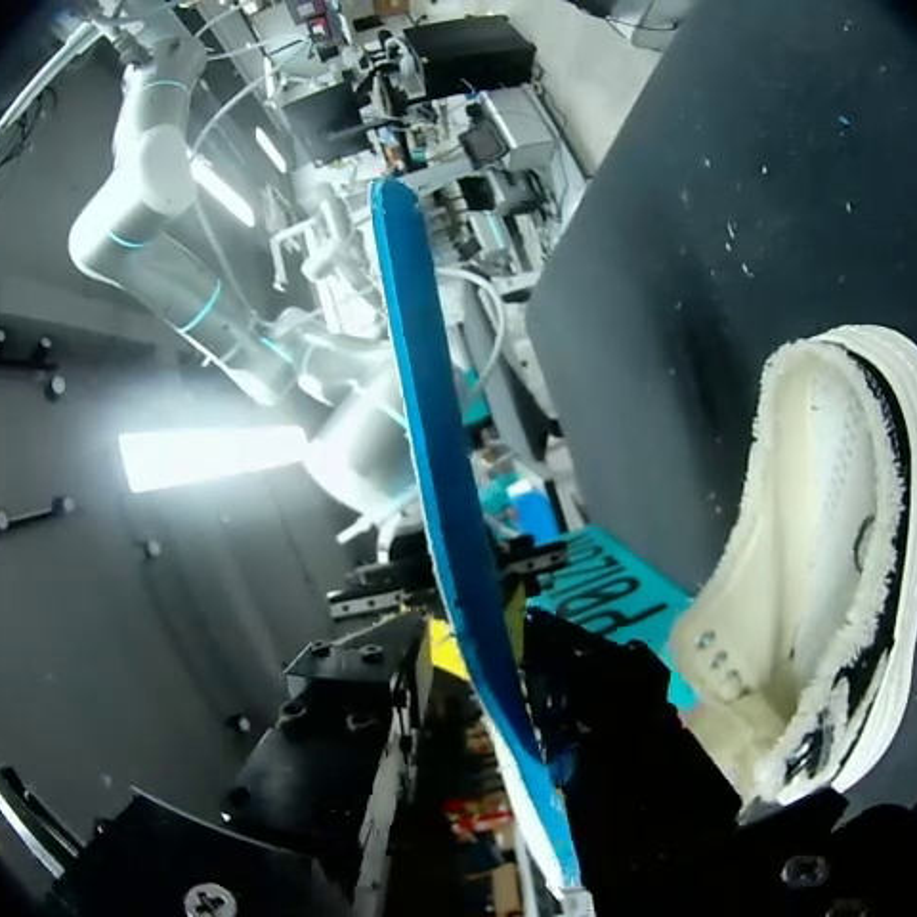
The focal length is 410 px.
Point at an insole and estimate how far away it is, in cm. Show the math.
Pixel: (428, 384)
Edges: (433, 562), (490, 547)
Size in the image = √((490 - 433)² + (562 - 547)²) = 59 px
Actual size ≈ 1.3 cm
Distance = focal length · actual size / size in the image = 410 · 1.3 / 59 = 9.0 cm
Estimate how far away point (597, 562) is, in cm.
52.6
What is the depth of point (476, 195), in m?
1.92
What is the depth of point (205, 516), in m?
2.66
